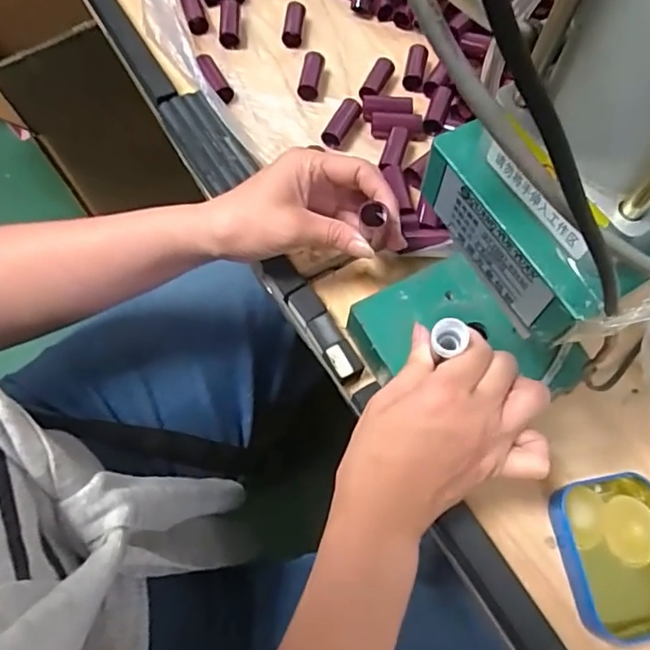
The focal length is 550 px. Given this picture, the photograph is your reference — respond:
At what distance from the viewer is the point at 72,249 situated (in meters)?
0.40

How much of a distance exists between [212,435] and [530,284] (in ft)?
1.29

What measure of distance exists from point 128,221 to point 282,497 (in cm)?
52.2

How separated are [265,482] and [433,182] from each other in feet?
2.14

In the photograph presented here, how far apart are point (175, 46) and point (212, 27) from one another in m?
0.08

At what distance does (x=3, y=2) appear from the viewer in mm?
909

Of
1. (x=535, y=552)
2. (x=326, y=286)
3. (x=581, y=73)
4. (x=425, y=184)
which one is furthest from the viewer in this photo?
(x=326, y=286)

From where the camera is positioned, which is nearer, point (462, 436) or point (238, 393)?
point (462, 436)

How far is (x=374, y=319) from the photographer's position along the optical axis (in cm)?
37.7

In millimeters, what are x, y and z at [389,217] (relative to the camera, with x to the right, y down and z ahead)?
(46, -74, 369)

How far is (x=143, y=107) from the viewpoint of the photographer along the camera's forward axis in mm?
832

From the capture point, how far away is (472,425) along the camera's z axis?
0.959ft

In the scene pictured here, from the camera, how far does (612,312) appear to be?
0.18 m

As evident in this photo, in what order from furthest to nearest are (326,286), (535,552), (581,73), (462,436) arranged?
(326,286) → (535,552) → (462,436) → (581,73)

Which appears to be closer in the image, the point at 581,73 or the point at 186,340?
the point at 581,73

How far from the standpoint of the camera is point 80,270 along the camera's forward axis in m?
0.40

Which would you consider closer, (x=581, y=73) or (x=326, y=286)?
(x=581, y=73)

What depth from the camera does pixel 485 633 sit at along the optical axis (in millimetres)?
409

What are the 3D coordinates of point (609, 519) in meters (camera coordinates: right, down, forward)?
(0.193, 0.130, 0.356)

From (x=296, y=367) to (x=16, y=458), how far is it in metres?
0.46

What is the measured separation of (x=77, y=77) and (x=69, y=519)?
27.46 inches

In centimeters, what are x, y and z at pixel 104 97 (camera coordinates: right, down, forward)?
(-31.8, -33.5, 81.9)

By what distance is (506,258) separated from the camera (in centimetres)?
20.8
